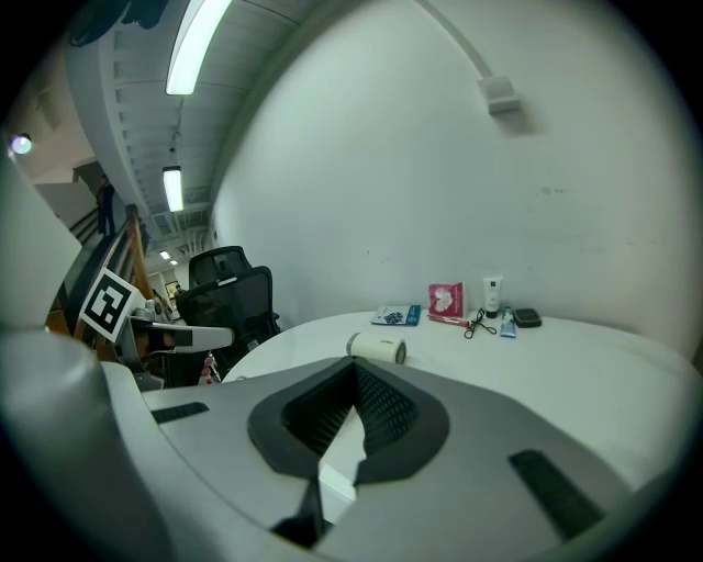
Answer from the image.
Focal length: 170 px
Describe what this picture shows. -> A wrist-view fisheye image shows a grey gripper facing a white table with a cylinder and several small items against a white wall, with black office chairs and ceiling lights to the left.
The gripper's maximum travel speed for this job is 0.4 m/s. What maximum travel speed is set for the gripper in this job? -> The maximum travel speed is set to 0.4 m/s.
Between the spot located at 376,348 and the spot at 264,182, what's closest to the camera? Tell me briefly. -> The spot located at 376,348 is nearer the lens.
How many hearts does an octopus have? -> Three
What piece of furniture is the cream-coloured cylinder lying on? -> A white table
What's the z-distance of the spot at 471,235 from the camera, in metres? Tell me briefly. -> Roughly 0.381 meters.
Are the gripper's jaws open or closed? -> Open
